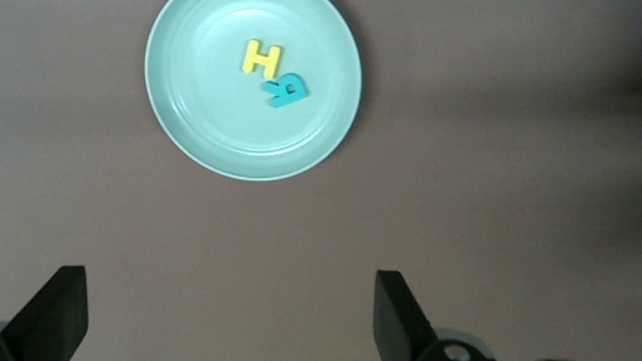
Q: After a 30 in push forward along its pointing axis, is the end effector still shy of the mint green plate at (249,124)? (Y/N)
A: N
